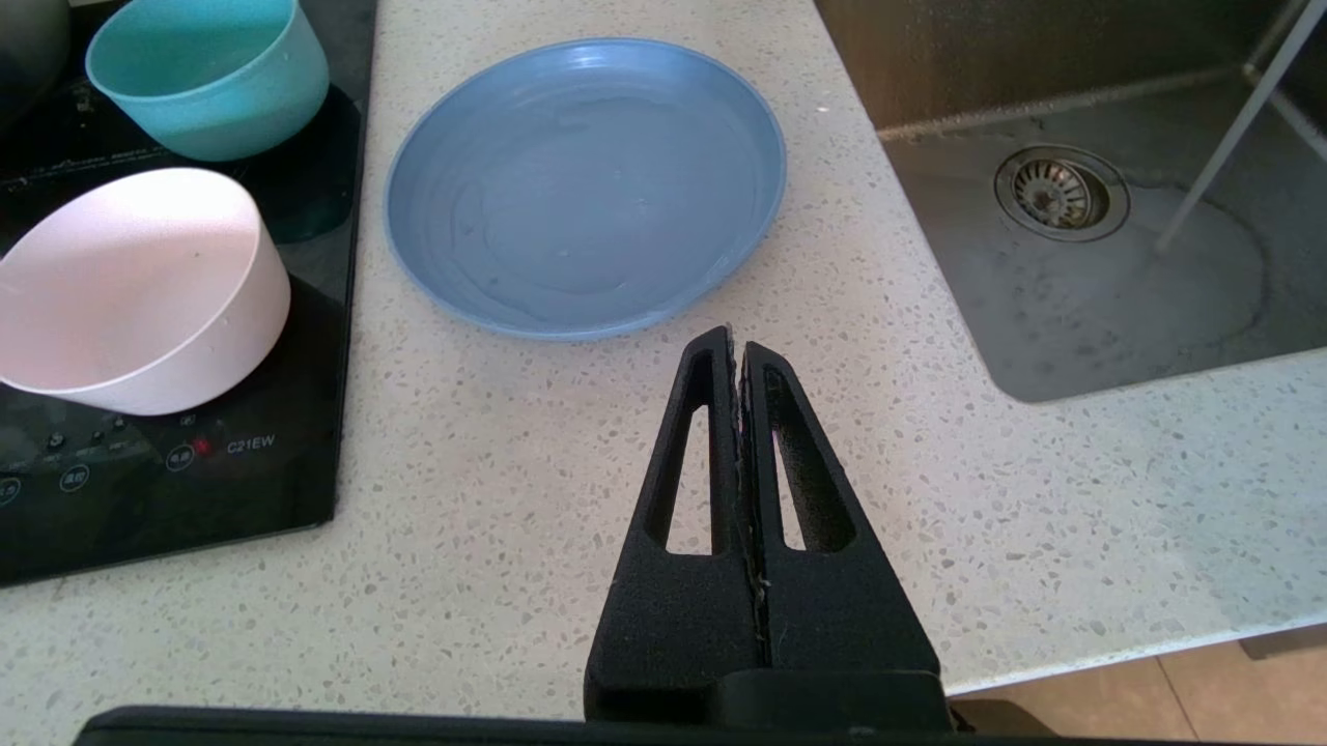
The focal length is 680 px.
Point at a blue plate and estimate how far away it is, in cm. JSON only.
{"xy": [592, 167], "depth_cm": 36.5}
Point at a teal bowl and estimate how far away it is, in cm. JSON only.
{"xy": [177, 55], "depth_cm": 39.7}
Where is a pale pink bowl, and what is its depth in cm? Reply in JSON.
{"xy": [145, 283], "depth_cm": 33.1}
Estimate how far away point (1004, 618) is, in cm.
24.4
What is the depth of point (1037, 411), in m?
0.283
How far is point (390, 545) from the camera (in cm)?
27.3
